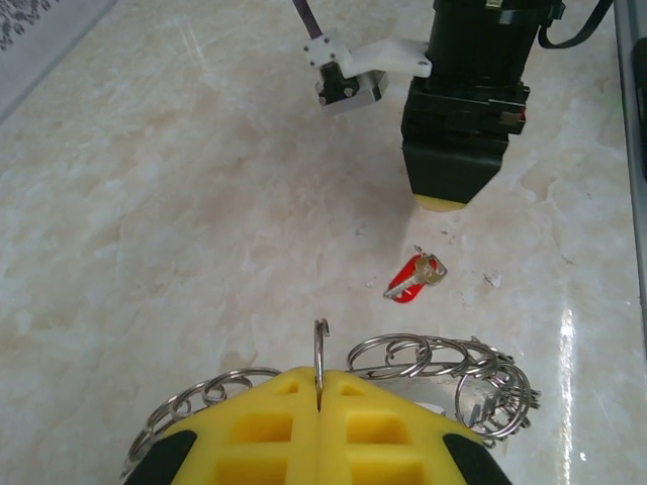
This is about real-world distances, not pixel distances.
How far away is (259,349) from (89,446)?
0.140 metres

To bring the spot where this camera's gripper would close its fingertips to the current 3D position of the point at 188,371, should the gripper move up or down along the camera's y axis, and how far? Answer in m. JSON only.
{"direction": "down", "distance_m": 0.063}

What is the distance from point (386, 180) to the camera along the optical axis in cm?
37.7

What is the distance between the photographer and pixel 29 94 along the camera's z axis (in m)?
0.531

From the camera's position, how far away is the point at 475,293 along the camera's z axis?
0.309m

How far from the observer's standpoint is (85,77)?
0.535 m

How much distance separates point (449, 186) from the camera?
0.252 meters

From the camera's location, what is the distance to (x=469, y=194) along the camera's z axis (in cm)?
25.2

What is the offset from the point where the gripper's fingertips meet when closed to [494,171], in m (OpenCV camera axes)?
(0.105, -0.078, 0.141)

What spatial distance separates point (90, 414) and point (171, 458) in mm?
301

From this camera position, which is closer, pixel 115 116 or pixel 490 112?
pixel 490 112

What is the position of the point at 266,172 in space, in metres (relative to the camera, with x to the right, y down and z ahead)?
(-0.051, -0.074, 0.402)

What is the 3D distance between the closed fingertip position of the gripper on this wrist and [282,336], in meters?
0.222

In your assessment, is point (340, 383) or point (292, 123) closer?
point (340, 383)

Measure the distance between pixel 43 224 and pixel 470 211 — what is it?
0.419m

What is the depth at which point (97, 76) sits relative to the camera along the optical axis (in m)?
0.531

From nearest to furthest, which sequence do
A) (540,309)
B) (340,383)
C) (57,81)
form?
(340,383) < (540,309) < (57,81)

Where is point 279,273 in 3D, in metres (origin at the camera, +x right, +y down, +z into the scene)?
(-0.032, 0.023, 0.341)

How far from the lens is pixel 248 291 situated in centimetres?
33.5

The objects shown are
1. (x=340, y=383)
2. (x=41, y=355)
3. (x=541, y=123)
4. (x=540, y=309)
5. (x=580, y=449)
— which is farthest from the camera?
(x=541, y=123)

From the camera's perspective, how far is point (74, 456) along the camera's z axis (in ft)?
0.935

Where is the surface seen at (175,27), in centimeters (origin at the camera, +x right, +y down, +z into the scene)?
(-20.4, -31.5, 57.0)

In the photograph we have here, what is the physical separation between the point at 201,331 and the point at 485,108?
258mm

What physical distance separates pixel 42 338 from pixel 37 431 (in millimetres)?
77

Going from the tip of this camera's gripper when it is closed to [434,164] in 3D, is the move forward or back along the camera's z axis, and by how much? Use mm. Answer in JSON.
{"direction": "forward", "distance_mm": 149}

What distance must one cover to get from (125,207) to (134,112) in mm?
148

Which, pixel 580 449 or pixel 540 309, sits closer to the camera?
pixel 580 449
